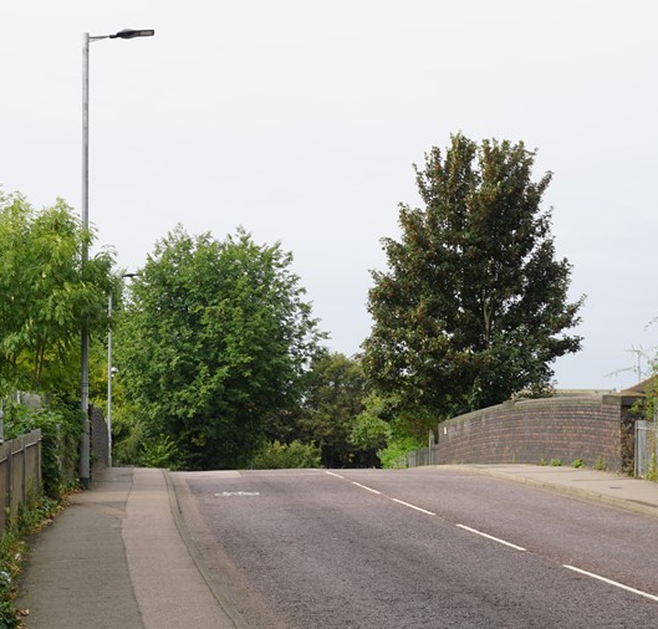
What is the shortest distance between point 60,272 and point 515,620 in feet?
64.6

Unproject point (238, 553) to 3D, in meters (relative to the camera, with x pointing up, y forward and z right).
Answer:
(-3.18, 15.54, -1.21)

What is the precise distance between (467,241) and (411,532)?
31.8 metres

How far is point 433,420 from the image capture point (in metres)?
63.6

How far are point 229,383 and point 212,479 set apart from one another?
94.1 feet

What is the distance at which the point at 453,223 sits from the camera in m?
49.3

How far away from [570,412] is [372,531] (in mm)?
16893

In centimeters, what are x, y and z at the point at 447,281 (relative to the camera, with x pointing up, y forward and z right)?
(139, 4904, 497)

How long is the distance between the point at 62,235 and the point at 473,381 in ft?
77.1

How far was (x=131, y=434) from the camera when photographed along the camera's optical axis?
5816cm

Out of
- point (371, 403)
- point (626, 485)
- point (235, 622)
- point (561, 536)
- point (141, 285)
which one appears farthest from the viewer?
point (371, 403)

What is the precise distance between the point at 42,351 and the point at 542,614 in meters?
21.3

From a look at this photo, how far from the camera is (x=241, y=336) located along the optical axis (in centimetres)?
5716

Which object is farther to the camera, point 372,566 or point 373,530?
point 373,530

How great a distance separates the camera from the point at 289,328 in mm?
60493

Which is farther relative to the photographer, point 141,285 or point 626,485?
point 141,285

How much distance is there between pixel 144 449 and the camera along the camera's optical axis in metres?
56.9

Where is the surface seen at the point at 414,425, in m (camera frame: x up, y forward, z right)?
(-6.41, 67.18, 4.95)

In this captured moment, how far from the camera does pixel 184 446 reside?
58.4 m

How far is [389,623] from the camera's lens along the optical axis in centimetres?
1068

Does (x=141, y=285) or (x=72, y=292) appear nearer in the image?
(x=72, y=292)

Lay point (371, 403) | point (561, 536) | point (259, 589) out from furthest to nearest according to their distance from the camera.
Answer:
point (371, 403), point (561, 536), point (259, 589)

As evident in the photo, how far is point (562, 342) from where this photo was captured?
48853 mm
